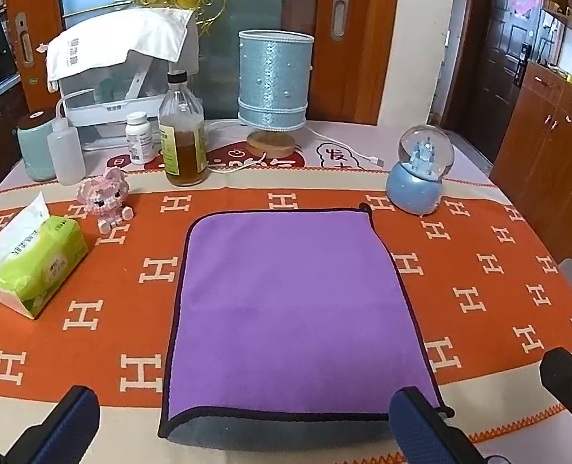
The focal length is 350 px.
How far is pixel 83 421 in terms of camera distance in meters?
0.084

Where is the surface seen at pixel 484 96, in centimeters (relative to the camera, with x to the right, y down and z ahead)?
(189.6, -135.1, 274.0)

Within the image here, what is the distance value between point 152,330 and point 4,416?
0.207 meters

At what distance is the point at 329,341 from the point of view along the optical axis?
1.212 ft

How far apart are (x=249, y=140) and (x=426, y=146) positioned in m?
0.351

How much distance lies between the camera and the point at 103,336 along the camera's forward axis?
34.3 centimetres

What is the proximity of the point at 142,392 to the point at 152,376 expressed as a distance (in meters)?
0.021

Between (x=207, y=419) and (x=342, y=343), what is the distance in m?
0.174

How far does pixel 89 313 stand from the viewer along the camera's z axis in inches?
14.38

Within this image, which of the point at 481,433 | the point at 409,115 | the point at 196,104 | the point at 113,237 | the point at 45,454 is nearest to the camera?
the point at 45,454

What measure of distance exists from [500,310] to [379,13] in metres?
0.706

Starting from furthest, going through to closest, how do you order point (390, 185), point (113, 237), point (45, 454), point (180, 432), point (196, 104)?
point (390, 185) > point (196, 104) > point (113, 237) > point (180, 432) > point (45, 454)

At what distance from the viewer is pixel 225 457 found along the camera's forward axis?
263 mm

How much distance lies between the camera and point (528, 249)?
1.873ft

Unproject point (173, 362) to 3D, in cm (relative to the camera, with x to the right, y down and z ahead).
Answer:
(-11.6, 13.4, 32.8)

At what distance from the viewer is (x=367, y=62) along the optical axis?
800 mm

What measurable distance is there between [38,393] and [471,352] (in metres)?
0.520

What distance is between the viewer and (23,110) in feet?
5.310

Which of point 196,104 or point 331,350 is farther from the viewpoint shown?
point 196,104

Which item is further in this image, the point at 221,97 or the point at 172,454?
the point at 221,97

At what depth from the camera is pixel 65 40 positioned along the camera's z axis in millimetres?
521

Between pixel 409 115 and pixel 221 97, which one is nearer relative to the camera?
pixel 221 97

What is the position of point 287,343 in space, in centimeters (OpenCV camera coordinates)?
(0.3, 12.0, 36.3)
